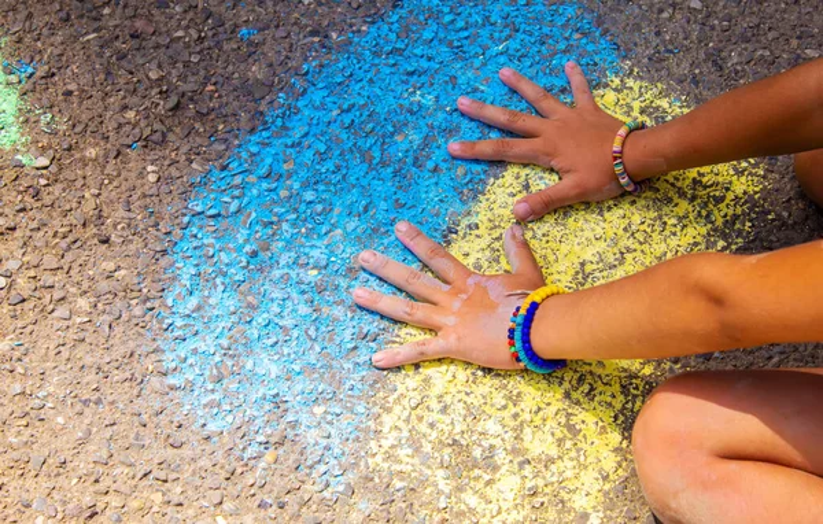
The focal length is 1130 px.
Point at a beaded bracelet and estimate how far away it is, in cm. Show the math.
Location: (524, 332)
Opposite edges: (530, 368), (534, 291)
Size in the image = √((534 − 530)² + (368 − 291)²) = 77 px
True size ≈ 5.2 cm
Depth = focal length × true size / size in the image = 1130 × 5.2 / 77 = 76.3 cm
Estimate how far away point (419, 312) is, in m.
0.789
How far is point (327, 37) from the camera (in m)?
0.868
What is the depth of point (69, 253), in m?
0.793
